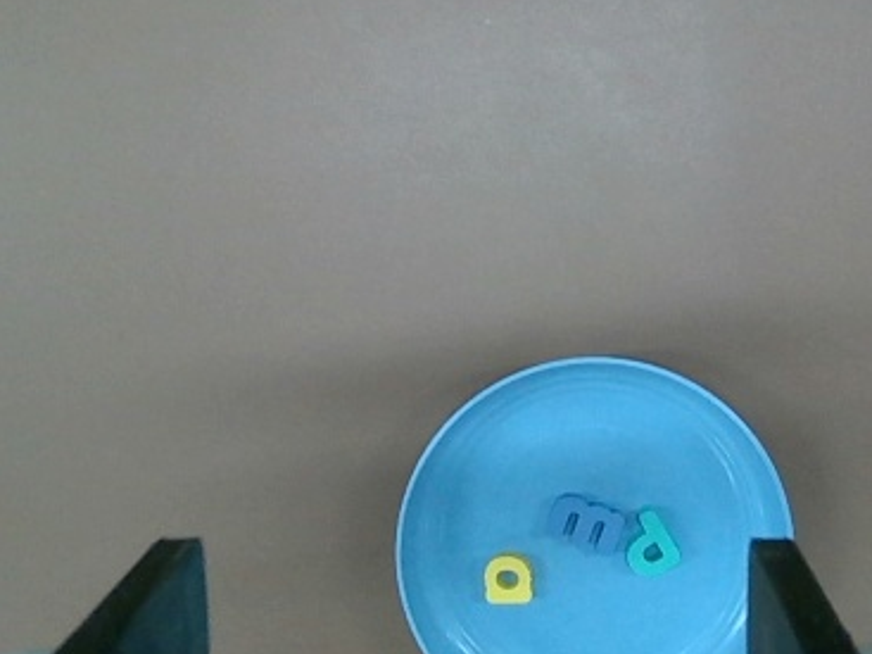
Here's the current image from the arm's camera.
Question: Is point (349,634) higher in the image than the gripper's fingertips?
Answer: No.

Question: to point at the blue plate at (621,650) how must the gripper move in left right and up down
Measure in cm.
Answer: 5.3 cm right, 19.1 cm down.

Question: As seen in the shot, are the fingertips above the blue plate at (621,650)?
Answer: Yes.

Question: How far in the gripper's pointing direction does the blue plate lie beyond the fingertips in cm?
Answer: 29.4 cm.

